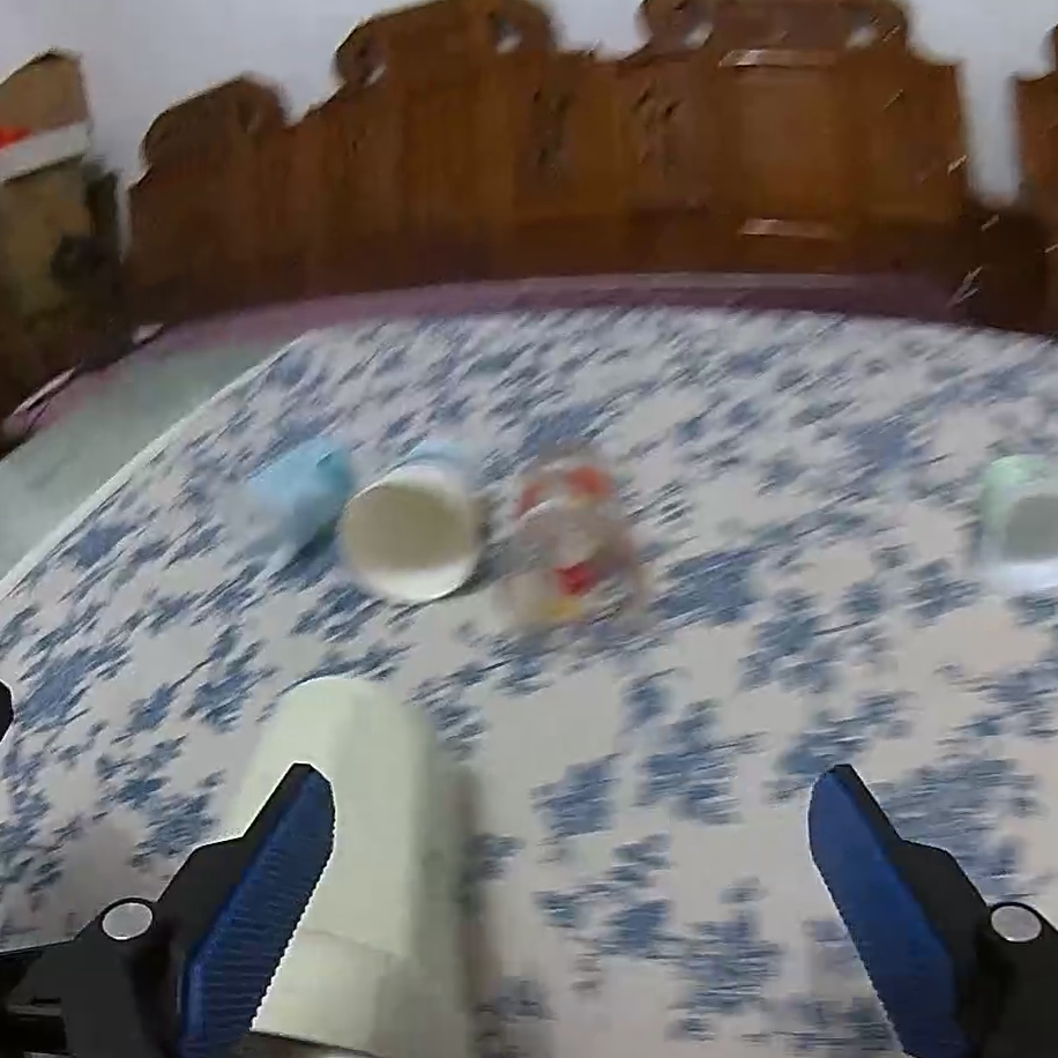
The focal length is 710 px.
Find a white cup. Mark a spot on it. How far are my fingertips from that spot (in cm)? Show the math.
Where the fingertips would meet: at (577, 786), depth ≈ 12.9 cm
White cup: at (411, 528), depth ≈ 35.9 cm
Forward = object depth - fingertip depth = 35.9 - 12.9 = 23.0 cm
Right of the fingertips ≈ -8.3 cm
Down from the fingertips ≈ -6.8 cm
Total distance = √(forward² + right² + down²) = √(23.0² + (-8.3)² + (-6.8)²) = 25.4 cm
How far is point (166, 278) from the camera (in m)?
1.635
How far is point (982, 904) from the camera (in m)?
0.074
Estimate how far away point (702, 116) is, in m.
1.121
